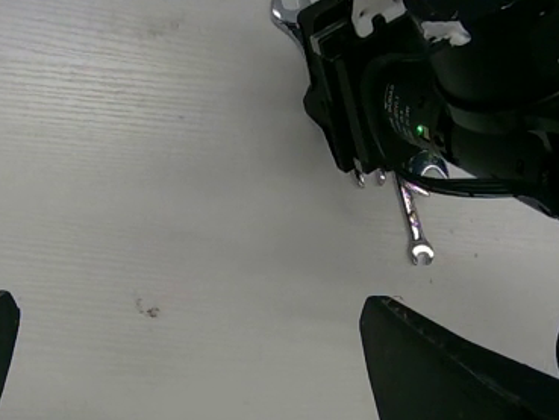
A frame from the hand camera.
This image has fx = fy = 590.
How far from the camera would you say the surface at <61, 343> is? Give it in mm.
I'd say 357 millimetres.
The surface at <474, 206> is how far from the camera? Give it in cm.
Approximately 43.7 centimetres.
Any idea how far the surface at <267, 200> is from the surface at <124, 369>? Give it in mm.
It's about 144 millimetres.
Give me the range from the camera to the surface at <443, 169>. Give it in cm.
The camera is 35.6 centimetres from the surface at <443, 169>.
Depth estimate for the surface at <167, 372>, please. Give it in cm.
About 37.2 centimetres.
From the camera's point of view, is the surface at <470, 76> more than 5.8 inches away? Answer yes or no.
yes
